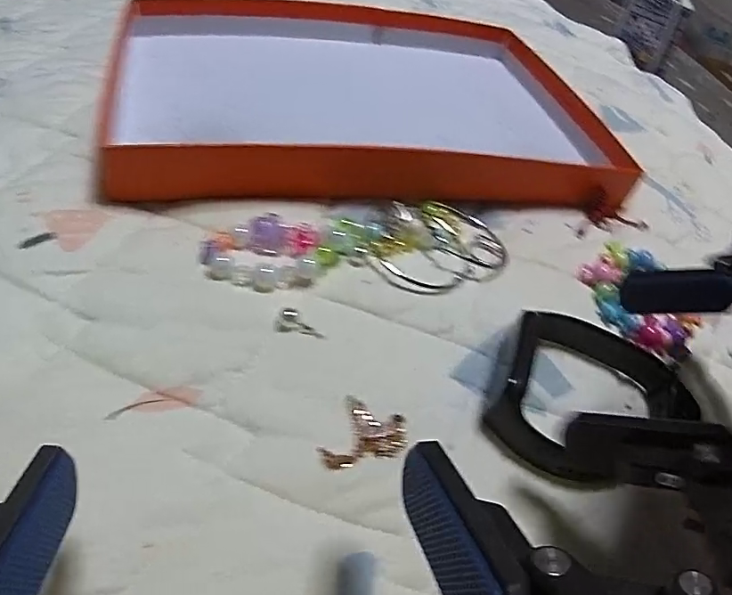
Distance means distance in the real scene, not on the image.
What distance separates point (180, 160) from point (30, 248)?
7.4 cm

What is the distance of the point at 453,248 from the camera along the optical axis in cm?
25.2

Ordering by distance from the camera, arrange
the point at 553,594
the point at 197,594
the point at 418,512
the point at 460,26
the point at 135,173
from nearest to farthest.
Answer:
the point at 553,594 → the point at 418,512 → the point at 197,594 → the point at 135,173 → the point at 460,26

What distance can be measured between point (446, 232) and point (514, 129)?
0.13m

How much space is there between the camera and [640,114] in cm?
41.4

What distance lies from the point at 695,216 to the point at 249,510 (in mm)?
340

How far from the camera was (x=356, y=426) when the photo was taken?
0.18 meters

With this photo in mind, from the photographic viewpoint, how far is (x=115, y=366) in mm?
174

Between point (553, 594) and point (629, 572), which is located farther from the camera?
point (629, 572)

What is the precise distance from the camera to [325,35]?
372mm

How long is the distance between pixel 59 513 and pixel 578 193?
0.964 ft

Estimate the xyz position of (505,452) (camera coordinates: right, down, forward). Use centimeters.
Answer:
(5.2, 5.4, 18.8)

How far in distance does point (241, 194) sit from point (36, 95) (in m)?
0.16

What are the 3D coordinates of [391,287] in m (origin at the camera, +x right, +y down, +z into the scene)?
(0.011, -0.004, 0.227)

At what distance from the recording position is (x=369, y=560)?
153 mm

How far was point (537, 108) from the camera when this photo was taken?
37.9 centimetres

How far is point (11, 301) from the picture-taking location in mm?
179

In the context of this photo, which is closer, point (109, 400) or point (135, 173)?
point (109, 400)

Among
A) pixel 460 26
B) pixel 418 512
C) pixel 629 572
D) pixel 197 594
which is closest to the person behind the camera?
pixel 418 512

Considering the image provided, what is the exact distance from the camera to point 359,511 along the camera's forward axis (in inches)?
6.41

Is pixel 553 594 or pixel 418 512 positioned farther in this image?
pixel 418 512

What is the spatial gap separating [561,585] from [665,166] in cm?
37.9

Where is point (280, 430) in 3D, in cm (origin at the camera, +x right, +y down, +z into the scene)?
(-2.7, 4.4, 17.5)
